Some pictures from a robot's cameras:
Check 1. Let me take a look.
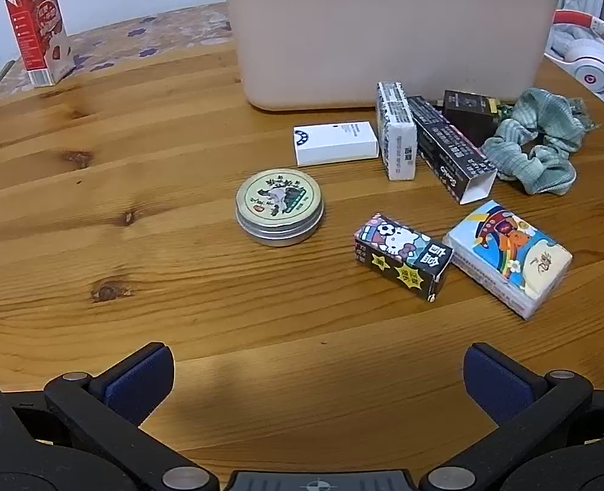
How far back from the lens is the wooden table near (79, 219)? 30.2 cm.
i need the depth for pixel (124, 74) Somewhere near 47.3 cm.
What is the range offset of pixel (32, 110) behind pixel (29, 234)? Close to 14.1 cm.
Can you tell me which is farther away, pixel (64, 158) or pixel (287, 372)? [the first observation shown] Pixel (64, 158) lies farther out.
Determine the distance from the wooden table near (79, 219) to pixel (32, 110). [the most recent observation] Close to 24.0 cm.
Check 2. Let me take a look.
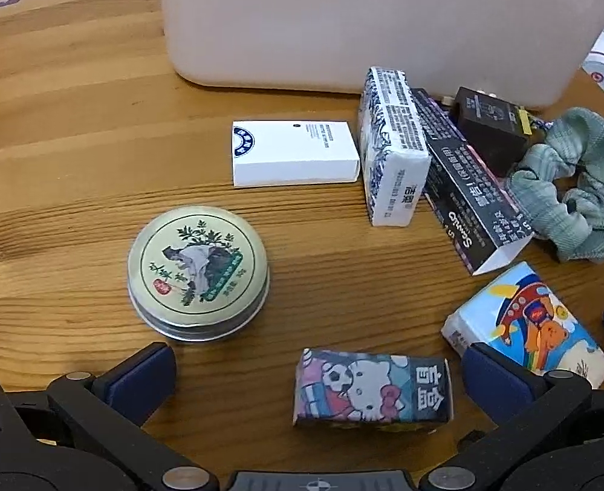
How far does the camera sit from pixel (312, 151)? It's roughly 21.0 cm from the lens.
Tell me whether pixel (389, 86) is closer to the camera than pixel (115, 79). Yes
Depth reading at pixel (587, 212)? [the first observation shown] Looks like 28.3 cm.
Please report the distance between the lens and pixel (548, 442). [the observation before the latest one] The camera is 7.0 cm from pixel (548, 442).
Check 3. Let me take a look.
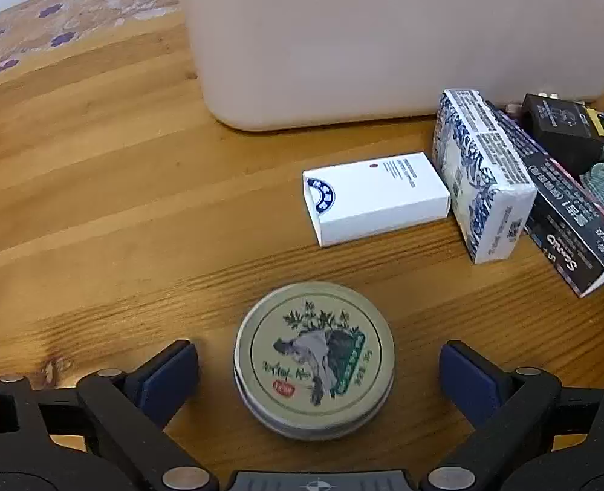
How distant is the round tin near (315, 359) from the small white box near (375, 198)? Approximately 7.9 cm.
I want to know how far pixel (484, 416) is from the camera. 10.6 cm from the camera.
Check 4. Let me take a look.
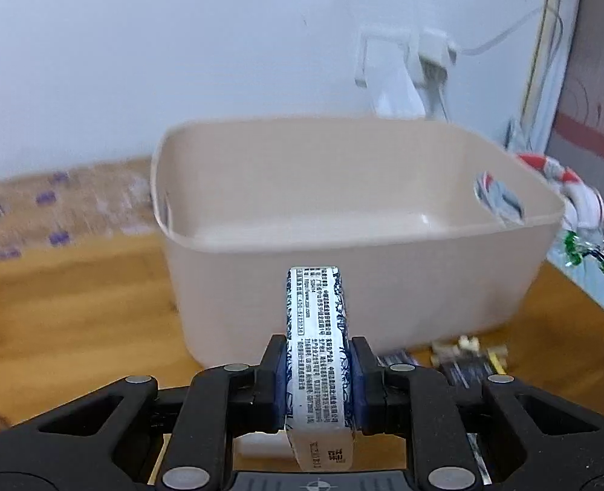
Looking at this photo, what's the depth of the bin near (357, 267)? 25.1 cm.
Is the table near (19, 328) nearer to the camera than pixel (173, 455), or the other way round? Pixel (173, 455), it seems.
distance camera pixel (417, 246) It's about 25.0 cm away.
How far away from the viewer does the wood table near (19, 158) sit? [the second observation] The wood table near (19, 158) sits about 20.8 cm away.
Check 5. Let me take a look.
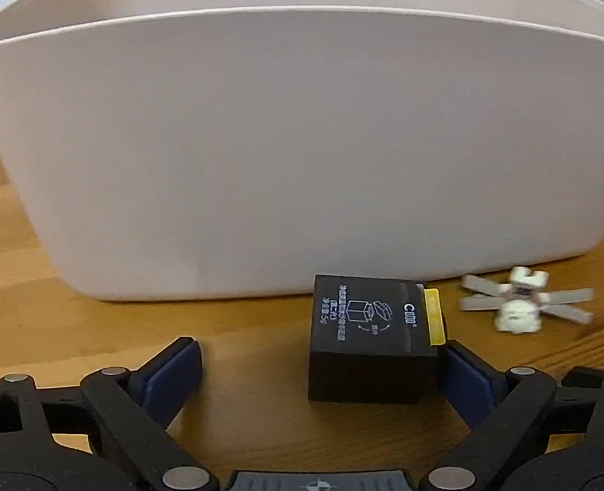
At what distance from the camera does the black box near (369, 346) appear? Approximately 12.7 cm.
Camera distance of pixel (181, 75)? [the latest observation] 10.4 cm from the camera.
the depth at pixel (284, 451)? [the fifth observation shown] Somewhere near 13.8 cm.
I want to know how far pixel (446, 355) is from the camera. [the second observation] Estimated at 17.4 cm.
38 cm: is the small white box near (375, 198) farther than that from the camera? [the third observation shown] No
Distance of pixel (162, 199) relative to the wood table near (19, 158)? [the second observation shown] About 9.4 cm, straight-line.
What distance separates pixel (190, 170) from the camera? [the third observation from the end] The camera is 22.4 cm from pixel (190, 170).
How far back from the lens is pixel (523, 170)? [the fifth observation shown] Close to 14.2 cm.
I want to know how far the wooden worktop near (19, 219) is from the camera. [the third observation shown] About 20.8 cm from the camera.
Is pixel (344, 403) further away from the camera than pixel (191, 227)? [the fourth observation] No
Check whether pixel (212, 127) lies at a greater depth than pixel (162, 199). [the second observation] Yes
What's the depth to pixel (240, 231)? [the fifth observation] It's roughly 14.9 cm from the lens.
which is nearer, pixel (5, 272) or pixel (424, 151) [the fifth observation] Pixel (424, 151).
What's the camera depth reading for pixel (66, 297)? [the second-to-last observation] Estimated at 35.6 cm.
